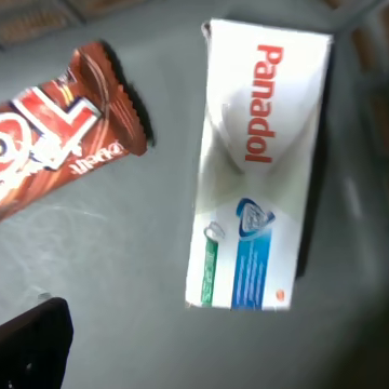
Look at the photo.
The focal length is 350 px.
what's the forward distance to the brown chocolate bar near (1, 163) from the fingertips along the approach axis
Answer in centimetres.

Estimated 6.7 centimetres.

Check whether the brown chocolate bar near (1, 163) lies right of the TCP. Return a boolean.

False

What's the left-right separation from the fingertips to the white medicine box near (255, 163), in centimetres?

1.1 centimetres to the right.

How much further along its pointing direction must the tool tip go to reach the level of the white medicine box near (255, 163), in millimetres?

Still 66 millimetres.

